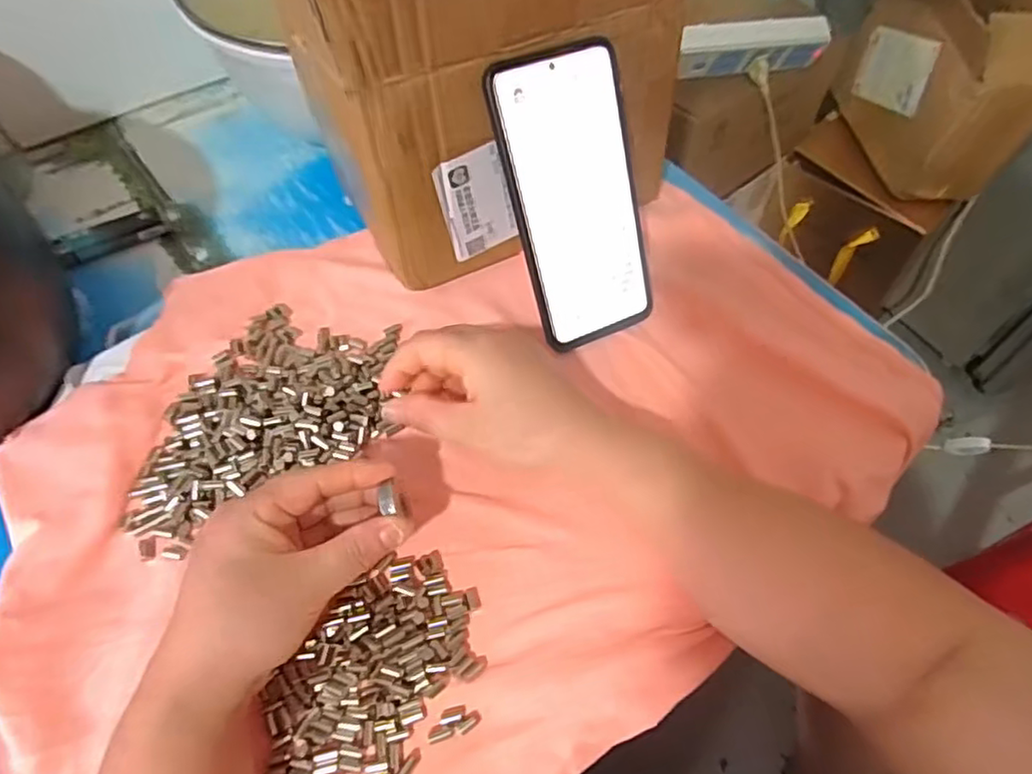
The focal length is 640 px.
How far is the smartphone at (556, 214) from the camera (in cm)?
38.0
